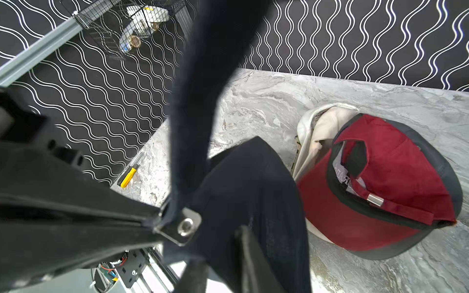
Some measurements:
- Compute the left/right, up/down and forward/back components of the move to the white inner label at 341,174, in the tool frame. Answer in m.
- The gripper should go 0.23 metres right, 0.12 metres down and 0.21 metres forward.
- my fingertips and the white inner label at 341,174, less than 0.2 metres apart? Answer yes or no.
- No
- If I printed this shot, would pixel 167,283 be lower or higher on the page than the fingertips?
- In the shot, pixel 167,283 appears lower than the fingertips.
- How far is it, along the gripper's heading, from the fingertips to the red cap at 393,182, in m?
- The red cap at 393,182 is 0.18 metres ahead.
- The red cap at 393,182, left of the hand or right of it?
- I'd say right.
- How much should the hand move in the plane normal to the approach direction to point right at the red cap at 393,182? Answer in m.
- In the gripper frame, pointing the fingers straight at the red cap at 393,182 calls for a shift of 0.31 metres right and 0.11 metres down.
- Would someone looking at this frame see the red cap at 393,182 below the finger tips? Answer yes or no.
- No.
